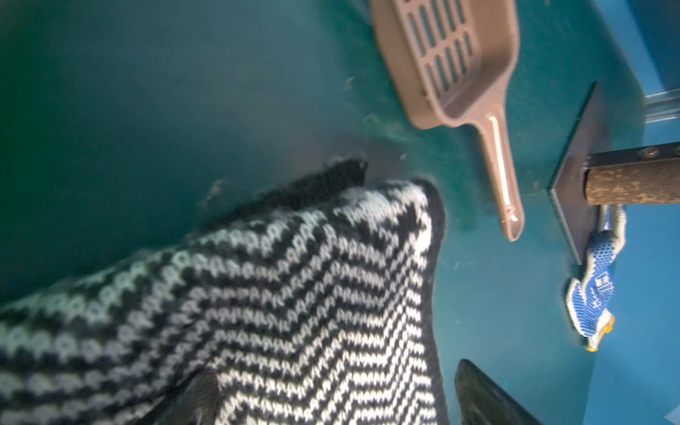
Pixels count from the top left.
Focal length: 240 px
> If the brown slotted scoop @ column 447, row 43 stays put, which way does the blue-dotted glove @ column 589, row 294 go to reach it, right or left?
left
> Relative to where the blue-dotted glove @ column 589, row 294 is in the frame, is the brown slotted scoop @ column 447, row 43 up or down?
up
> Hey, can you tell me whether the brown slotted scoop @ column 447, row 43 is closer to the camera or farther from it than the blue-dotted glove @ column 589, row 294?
closer
